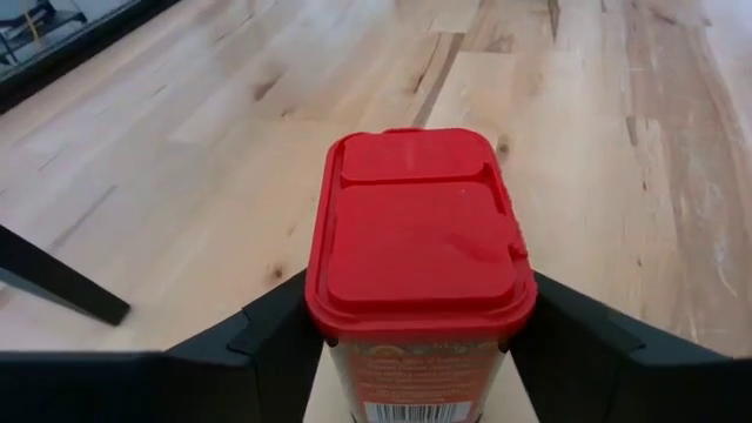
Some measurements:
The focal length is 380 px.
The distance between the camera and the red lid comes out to 8.2 centimetres.
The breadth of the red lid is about 4.5 centimetres.
